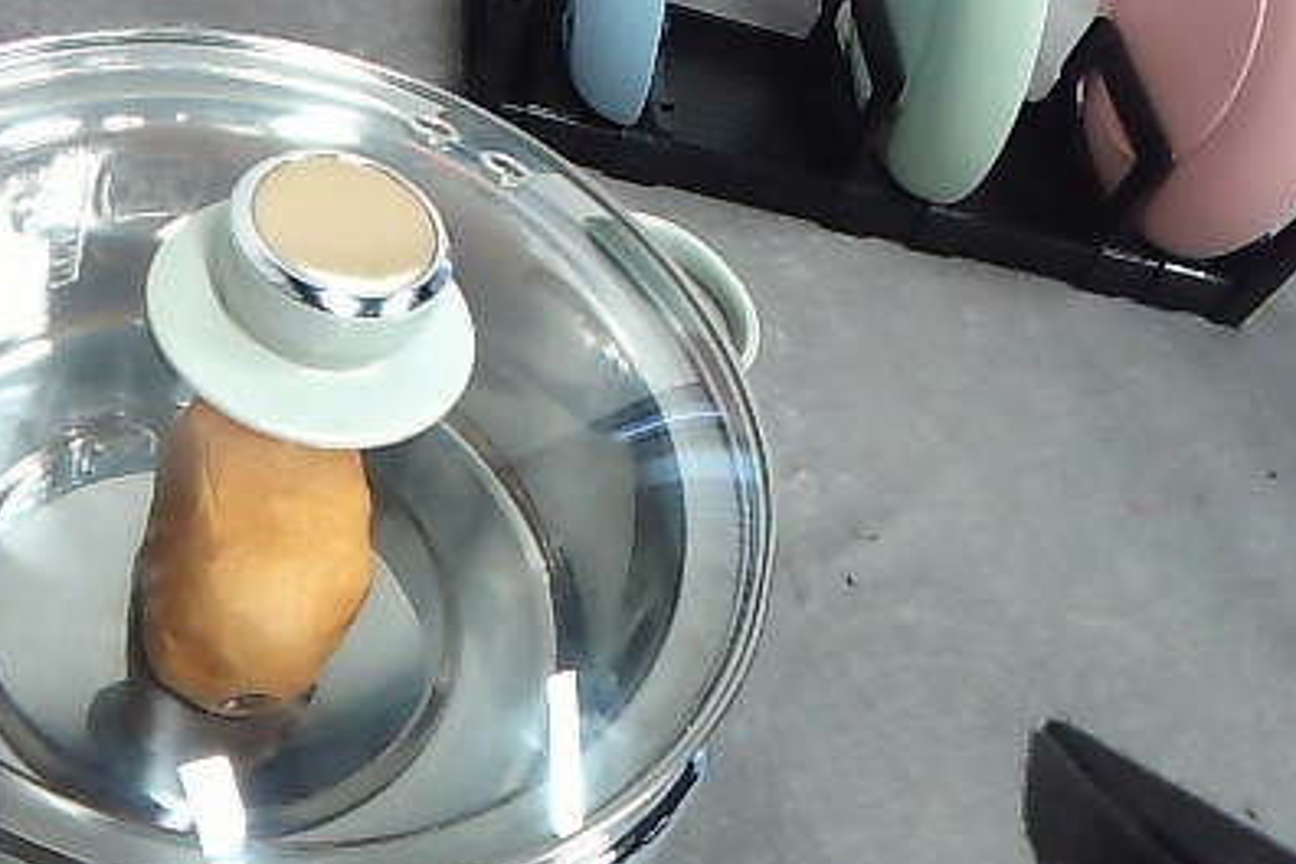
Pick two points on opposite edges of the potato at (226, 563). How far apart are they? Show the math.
Real size ≈ 5.7 cm
Edge pixels: (146, 542), (364, 601)
Size in pixels = sqrt((364 - 146)^2 + (601 - 542)^2) = 226 px
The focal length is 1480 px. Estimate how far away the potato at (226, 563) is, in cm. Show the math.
Depth = focal length * real size / size in pixels = 1480 * 5.7 / 226 = 37.3 cm
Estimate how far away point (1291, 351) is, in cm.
74.6
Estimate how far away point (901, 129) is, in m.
0.654
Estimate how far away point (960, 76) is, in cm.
61.0
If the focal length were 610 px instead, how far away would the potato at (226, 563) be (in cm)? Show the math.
Depth = focal length * real size / size in pixels = 610 * 5.7 / 226 = 15.4 cm
